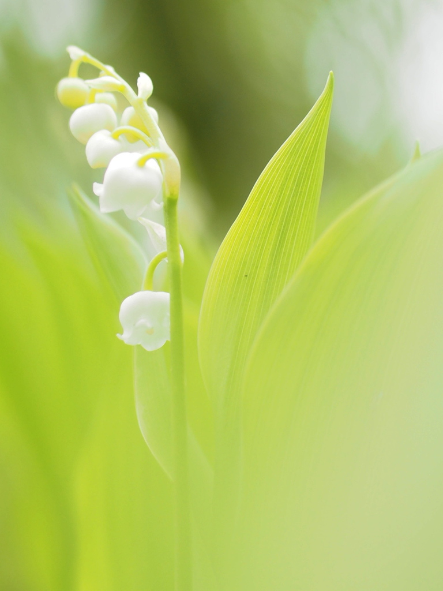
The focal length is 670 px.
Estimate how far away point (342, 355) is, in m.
0.092
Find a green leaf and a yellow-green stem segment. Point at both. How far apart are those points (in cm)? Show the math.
Green leaf: at (263, 252), depth ~ 10.1 cm
Yellow-green stem segment: at (152, 269), depth ~ 9.9 cm
Difference across the image ~ 1.7 cm
Depth difference = 10.1 - 9.9 = 0.2 cm
Total distance = sqrt(difference across the image**2 + depth difference**2) = sqrt(1.7**2 + 0.2**2) = 1.7 cm
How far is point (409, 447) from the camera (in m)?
0.092
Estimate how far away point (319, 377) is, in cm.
9.3
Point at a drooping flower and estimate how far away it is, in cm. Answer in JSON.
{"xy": [129, 185], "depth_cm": 8.9}
